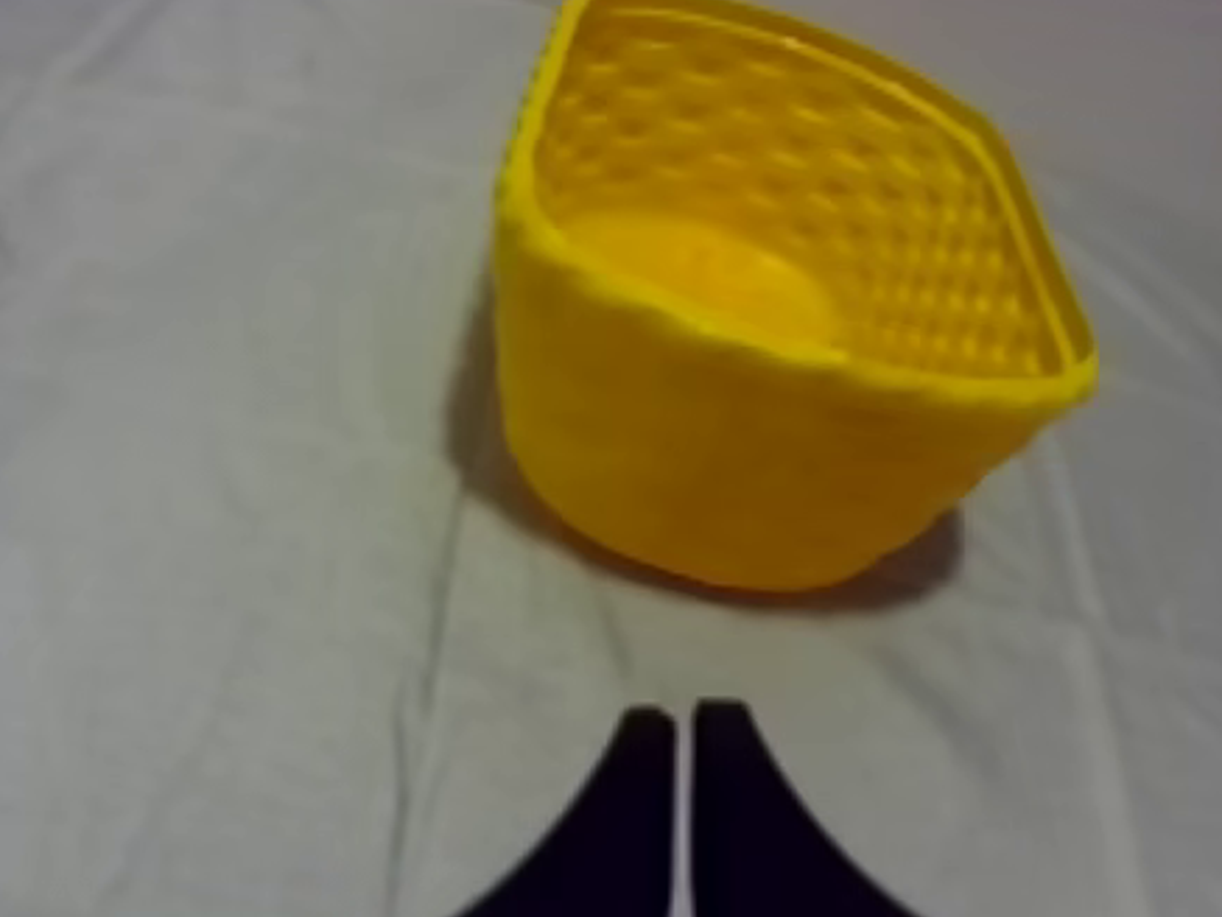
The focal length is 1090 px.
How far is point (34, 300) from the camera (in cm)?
30.7
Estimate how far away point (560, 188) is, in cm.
38.9
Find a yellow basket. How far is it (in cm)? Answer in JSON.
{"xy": [708, 451], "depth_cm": 26.8}
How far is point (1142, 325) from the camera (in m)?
0.538
